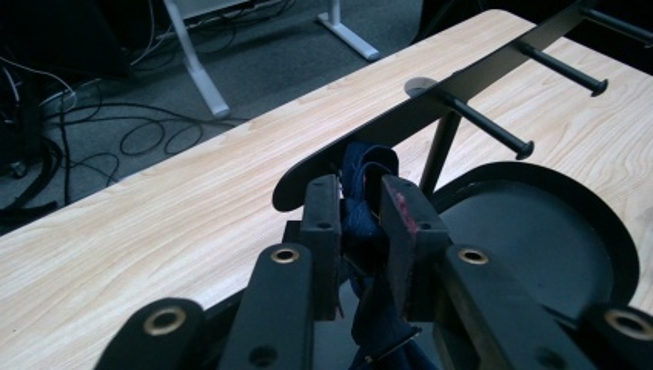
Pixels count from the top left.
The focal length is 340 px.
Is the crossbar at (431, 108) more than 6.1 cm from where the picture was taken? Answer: Yes.
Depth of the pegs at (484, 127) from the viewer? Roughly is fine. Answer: ~14 cm.
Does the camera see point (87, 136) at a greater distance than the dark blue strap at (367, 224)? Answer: Yes.
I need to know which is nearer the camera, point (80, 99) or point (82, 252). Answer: Point (82, 252).
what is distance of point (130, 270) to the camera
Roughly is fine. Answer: ~31 cm.
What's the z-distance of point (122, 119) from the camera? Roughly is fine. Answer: ~137 cm.
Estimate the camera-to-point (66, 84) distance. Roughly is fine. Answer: ~145 cm.
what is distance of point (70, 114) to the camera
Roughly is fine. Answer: ~140 cm.
